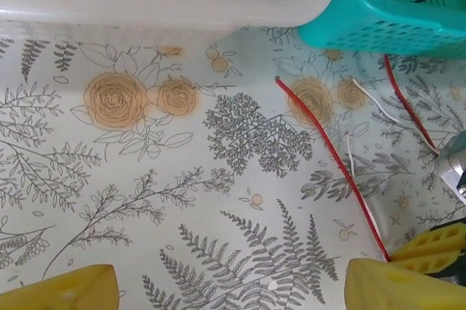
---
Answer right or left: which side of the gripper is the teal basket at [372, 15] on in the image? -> right
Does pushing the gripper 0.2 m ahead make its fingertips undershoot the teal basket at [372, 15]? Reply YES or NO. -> NO
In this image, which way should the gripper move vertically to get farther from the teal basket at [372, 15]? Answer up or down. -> down
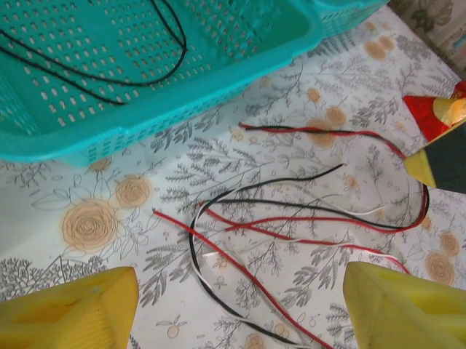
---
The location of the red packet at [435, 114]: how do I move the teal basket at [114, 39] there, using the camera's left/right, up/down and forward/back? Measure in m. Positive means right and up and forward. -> 0.405, -0.058, 0.095
